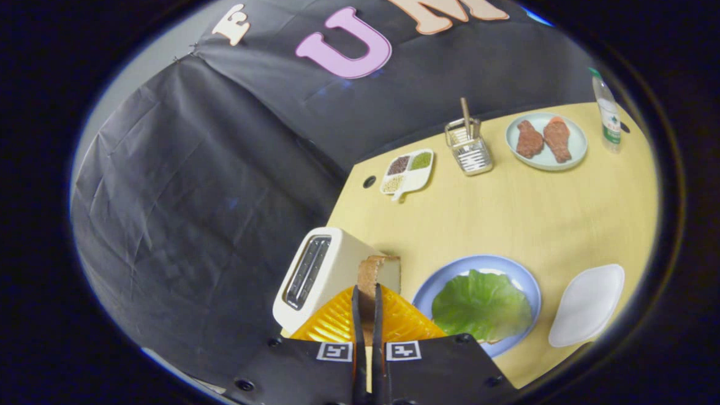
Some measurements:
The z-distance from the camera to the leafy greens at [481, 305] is 210 millimeters.
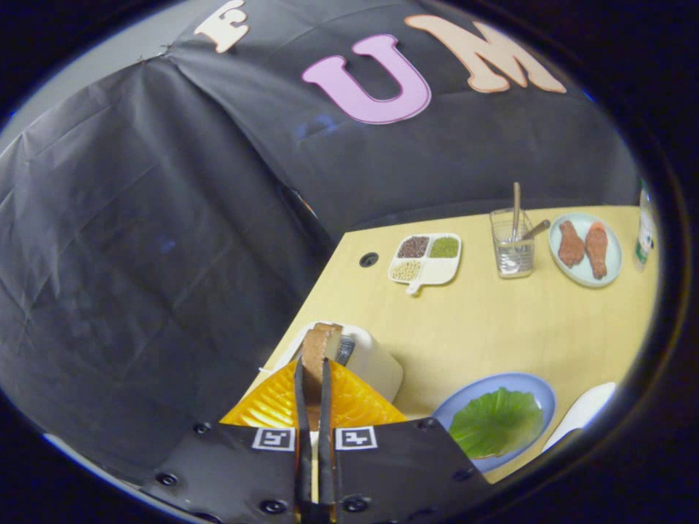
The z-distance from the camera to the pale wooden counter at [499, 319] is 341 millimeters.
